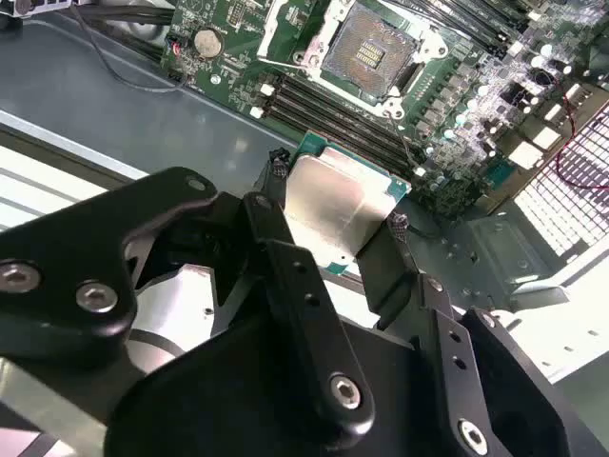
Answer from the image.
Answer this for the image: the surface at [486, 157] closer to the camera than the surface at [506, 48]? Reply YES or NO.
NO.
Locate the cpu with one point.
[328, 205]
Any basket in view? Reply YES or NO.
NO.
